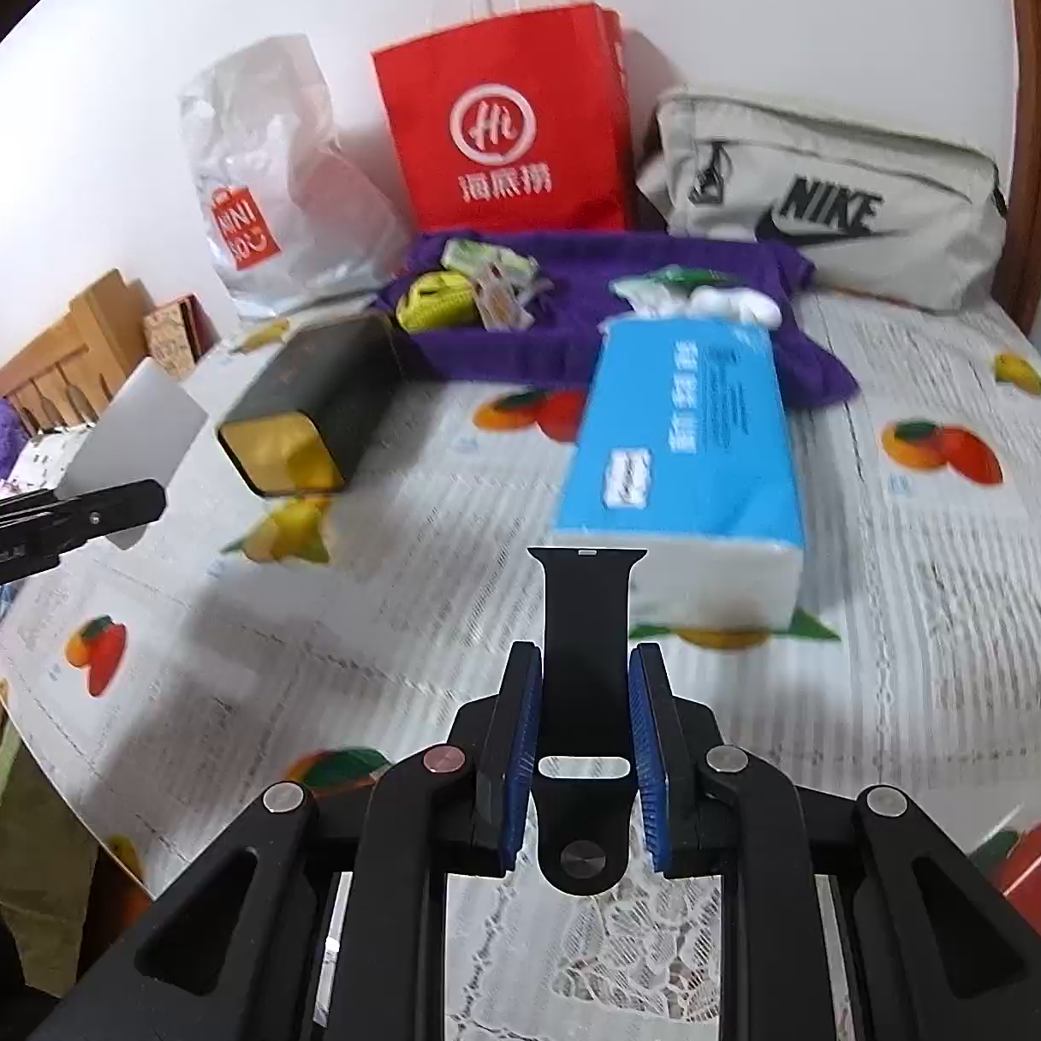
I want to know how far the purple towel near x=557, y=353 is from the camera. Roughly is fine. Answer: 32 centimeters
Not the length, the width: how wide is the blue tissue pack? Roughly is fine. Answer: 8 centimeters
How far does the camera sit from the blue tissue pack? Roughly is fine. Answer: 19 centimeters
